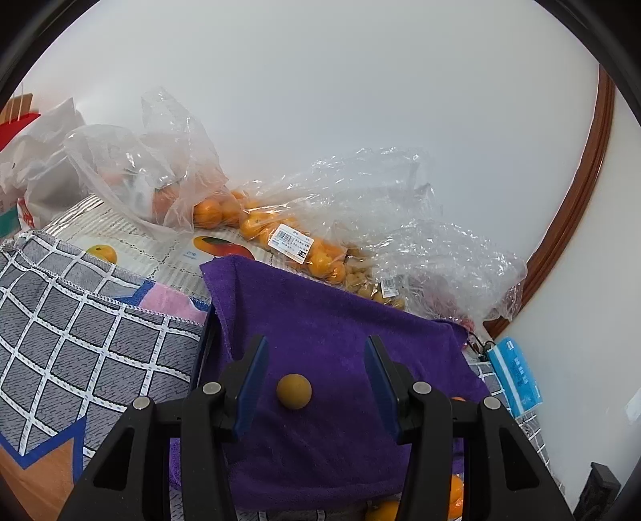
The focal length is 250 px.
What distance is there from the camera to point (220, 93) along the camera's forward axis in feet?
0.924

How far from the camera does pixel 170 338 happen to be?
6.54 inches

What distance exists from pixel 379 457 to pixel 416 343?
7.29 inches

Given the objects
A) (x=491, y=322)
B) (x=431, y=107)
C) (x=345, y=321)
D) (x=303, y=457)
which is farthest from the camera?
(x=491, y=322)

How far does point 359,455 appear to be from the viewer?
15.9 cm

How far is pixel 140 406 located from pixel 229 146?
382 mm

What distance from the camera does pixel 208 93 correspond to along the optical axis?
27.8 centimetres

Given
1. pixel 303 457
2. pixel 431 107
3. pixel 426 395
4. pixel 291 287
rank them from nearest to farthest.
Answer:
pixel 426 395 < pixel 303 457 < pixel 291 287 < pixel 431 107

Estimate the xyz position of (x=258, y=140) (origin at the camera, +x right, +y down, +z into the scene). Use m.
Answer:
(-0.090, -0.216, 0.335)

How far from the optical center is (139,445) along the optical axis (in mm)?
45

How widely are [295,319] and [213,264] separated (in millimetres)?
99

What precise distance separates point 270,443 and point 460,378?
268 millimetres

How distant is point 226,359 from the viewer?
0.164m

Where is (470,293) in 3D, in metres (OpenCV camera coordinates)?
(0.247, 0.023, 0.341)

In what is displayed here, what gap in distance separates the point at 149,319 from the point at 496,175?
2.014 feet

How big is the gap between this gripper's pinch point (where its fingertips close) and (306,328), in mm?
123

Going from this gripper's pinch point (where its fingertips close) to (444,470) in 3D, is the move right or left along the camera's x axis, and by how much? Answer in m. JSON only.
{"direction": "right", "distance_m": 0.032}

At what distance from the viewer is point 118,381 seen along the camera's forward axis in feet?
0.383

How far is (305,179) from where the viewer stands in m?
0.321

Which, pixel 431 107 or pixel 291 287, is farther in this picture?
pixel 431 107

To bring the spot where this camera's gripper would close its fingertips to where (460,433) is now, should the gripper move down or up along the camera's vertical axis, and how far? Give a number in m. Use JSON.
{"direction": "down", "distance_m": 0.019}

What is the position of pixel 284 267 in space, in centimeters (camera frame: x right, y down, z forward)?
(-4.3, -1.5, 32.9)

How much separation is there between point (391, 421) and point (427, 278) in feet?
1.024

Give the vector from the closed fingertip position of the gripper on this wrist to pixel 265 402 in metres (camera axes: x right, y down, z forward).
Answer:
(-0.037, 0.057, 0.033)

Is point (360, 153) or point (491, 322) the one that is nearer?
point (360, 153)

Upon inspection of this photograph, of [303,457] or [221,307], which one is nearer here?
[303,457]

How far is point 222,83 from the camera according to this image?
272 millimetres
